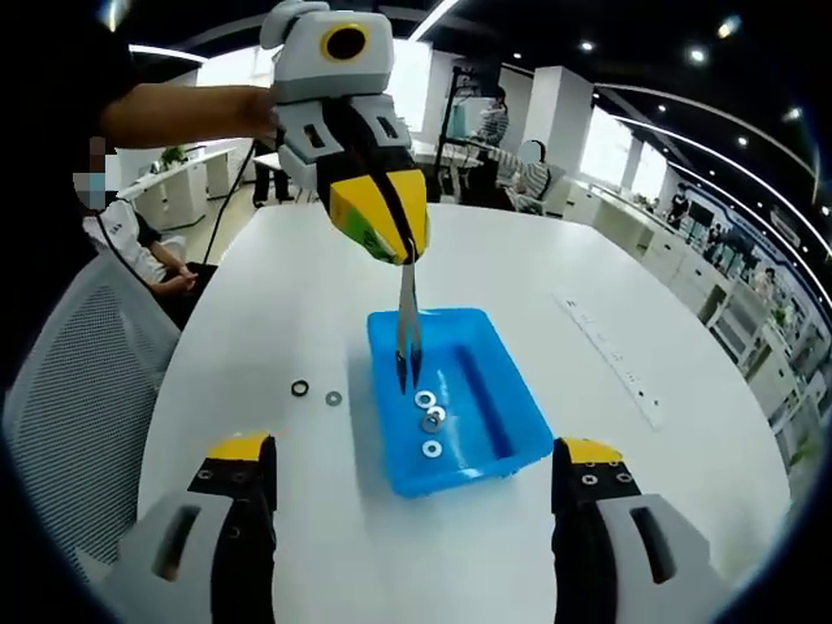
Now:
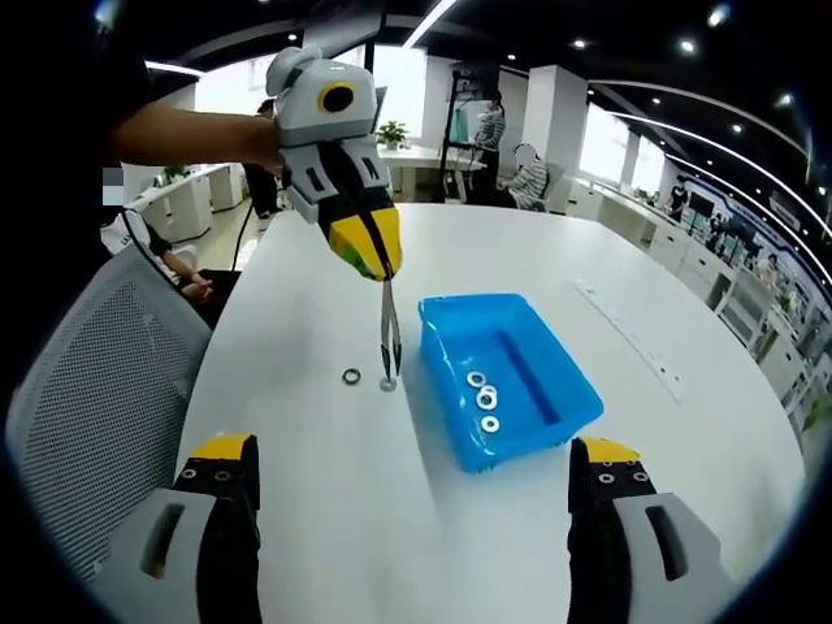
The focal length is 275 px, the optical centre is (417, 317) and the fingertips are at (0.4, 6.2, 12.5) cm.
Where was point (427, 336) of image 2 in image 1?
[374, 351]
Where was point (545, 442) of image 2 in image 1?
[491, 473]
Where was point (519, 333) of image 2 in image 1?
[477, 351]
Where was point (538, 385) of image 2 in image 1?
[493, 408]
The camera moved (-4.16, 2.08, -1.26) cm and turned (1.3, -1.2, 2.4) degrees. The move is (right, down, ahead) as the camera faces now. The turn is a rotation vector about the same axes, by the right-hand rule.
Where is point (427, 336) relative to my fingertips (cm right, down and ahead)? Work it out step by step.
Match in image 1: (374, 351)
Lens distortion: small
Without the rotation = (374, 351) rotated by (-1.3, 1.2, -2.4) degrees = (381, 359)
Parallax in x = 381 - 427 = -46 px
Pixels from centre = 381 - 417 = -36 px
Depth = (focal length * move right - pixels from centre * move ahead) / parallax = (275 * (-4.16) - (-36) * (-1.26)) / (-46) = (-1144 - 45.36) / (-46) = -1189.36 / (-46) = 25.9 cm
Right of the camera = (x - centre x) * depth / focal length = (427 - 417) * 25.9 / 275 = 0.9 cm
Down from the camera = (y - centre y) * depth / focal length = (336 - 317) * 25.9 / 275 = 1.8 cm
Offset = (right, down, depth) - fingertips = (0.9, 1.8, 25.9) - (0.4, 6.2, 12.5) = (0.5, -4.4, 13.4) cm
If I closed now, would that point be between the fingertips? no
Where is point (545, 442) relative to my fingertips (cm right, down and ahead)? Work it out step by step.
Match in image 1: (491, 473)
Lens distortion: too large to triangulate
Depth by eye: about 16.1 cm
Right of the camera: about 8.8 cm
Down from the camera: about 8.7 cm
Offset = (right, down, depth) - fingertips = (8.8, 8.7, 16.1) - (0.4, 6.2, 12.5) = (8.4, 2.5, 3.6) cm
If I closed now, would that point be between the fingertips? no
